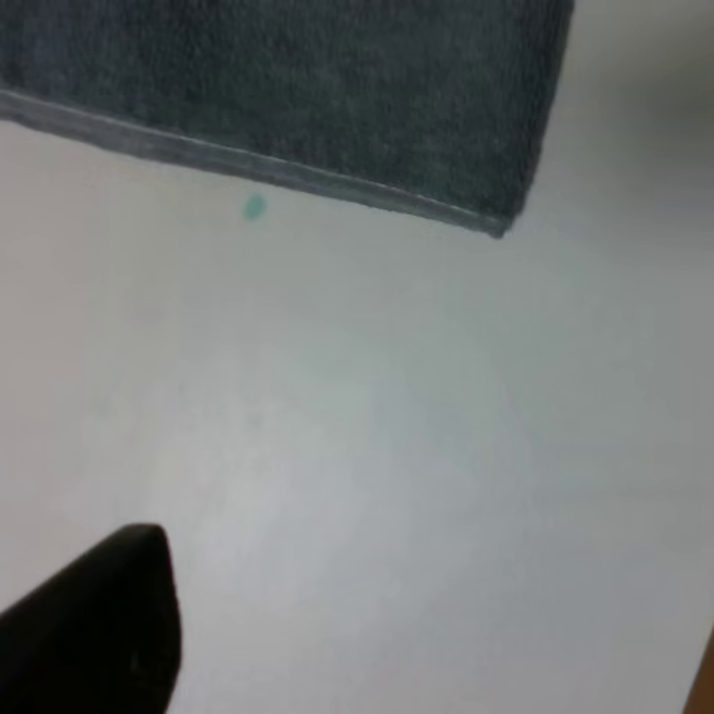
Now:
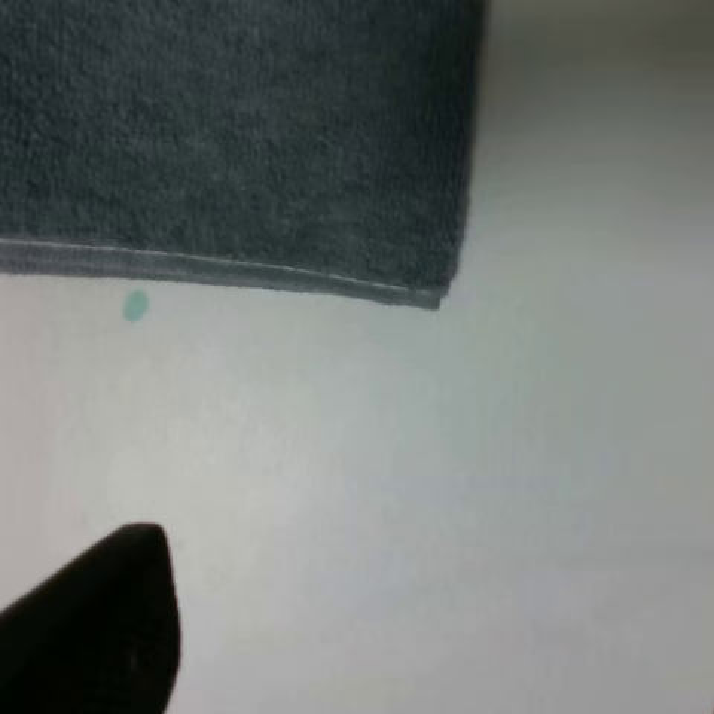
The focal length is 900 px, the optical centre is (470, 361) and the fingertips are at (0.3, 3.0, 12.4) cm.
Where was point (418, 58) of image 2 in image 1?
[513, 21]
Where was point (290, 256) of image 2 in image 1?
[385, 176]
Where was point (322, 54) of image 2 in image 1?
[434, 10]
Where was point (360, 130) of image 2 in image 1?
[457, 76]
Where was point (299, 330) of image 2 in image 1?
[386, 246]
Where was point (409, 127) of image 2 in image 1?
[497, 77]
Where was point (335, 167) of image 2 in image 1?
[432, 105]
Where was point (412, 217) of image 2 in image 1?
[490, 153]
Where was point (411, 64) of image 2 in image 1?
[506, 26]
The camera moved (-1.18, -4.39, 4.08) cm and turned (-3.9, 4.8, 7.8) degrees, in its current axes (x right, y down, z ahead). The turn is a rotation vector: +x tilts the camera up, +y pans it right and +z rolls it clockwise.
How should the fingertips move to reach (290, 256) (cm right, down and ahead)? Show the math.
Match in image 1: (385, 176)
Lens distortion: small
Corrected for the turn = (385, 176) rotated by (3.9, -4.8, -7.8) degrees = (277, 127)
Parallax in y = 127 - 256 = -129 px
Pixels from centre = 127 - 361 = -234 px
Depth = (focal length * move down - pixels from centre * move ahead) / parallax = (900 * (-4.39) - (-234) * 4.08) / (-129) = (-3951 - (-954.72)) / (-129) = -2996.28 / (-129) = 23.2 cm
Right of the camera = (x - centre x) * depth / focal length = (290 - 470) * 23.2 / 900 = -4.6 cm
Down from the camera = (y - centre y) * depth / focal length = (256 - 361) * 23.2 / 900 = -2.7 cm
From the fingertips = (right, down, depth) - fingertips = (-4.6, -2.7, 23.2) - (0.3, 3.0, 12.4) = (-4.9, -5.7, 10.8) cm
Would the fingertips close on that exact spot? no
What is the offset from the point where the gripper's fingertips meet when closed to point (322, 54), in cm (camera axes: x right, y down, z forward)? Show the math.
Match in image 1: (434, 10)
Lens distortion: small
Corrected for the turn = (434, 10) rotated by (3.9, -4.8, -7.8) degrees = (302, -52)
Parallax in y = -52 - 54 = -106 px
Pixels from centre = -52 - 361 = -413 px
Depth = (focal length * move down - pixels from centre * move ahead) / parallax = (900 * (-4.39) - (-413) * 4.08) / (-106) = (-3951 - (-1685.04)) / (-106) = -2265.96 / (-106) = 21.4 cm
Right of the camera = (x - centre x) * depth / focal length = (322 - 470) * 21.4 / 900 = -3.5 cm
Down from the camera = (y - centre y) * depth / focal length = (54 - 361) * 21.4 / 900 = -7.3 cm
From the fingertips = (right, down, depth) - fingertips = (-3.5, -7.3, 21.4) - (0.3, 3.0, 12.4) = (-3.8, -10.3, 9.0) cm
Would the fingertips close on that exact spot? no
